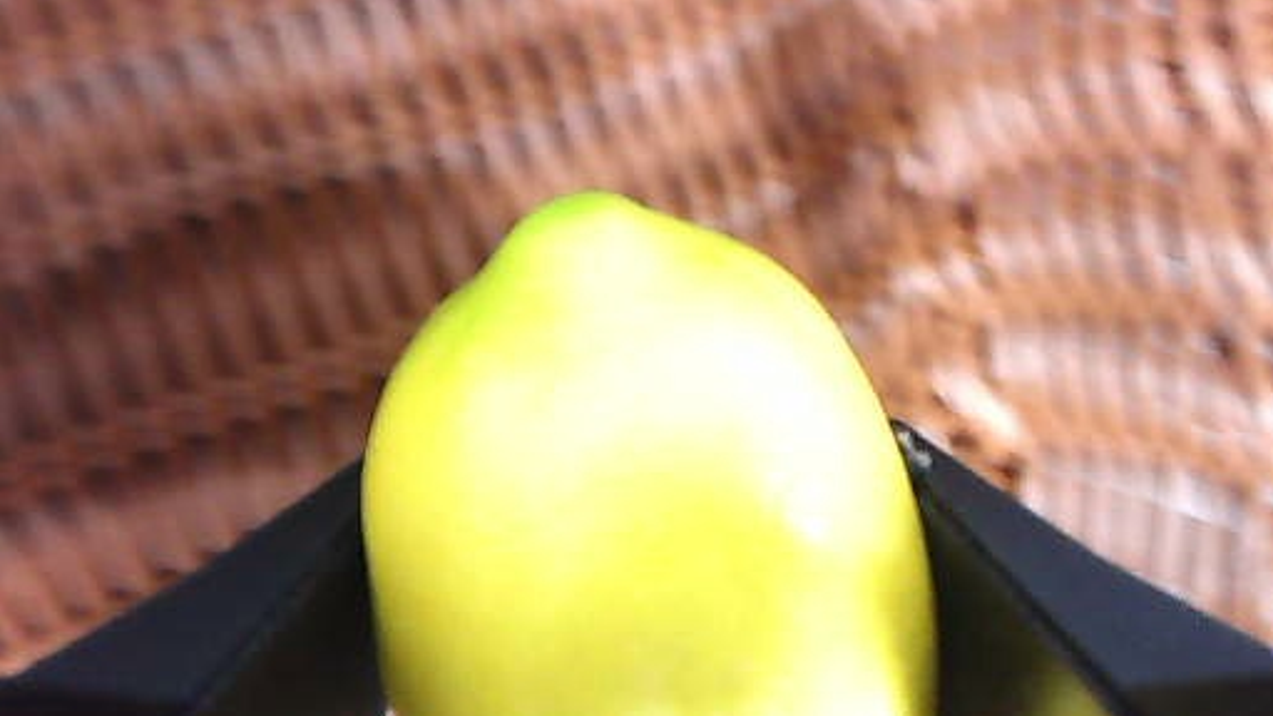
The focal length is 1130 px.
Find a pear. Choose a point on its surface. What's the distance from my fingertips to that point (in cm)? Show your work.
Where the fingertips would meet: at (652, 463), depth ≈ 13.3 cm
Pear: at (652, 587), depth ≈ 8.4 cm
Forward = object depth − fingertip depth = 8.4 − 13.3 = -4.9 cm
Right of the fingertips ≈ 0.0 cm
Down from the fingertips ≈ -0.1 cm
Straight-line distance = √(forward² + right² + down²) = √((-4.9)² + 0.0² + (-0.1)²) = 4.9 cm
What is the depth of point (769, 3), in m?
0.155
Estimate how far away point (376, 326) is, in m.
0.144
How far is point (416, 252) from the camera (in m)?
0.145
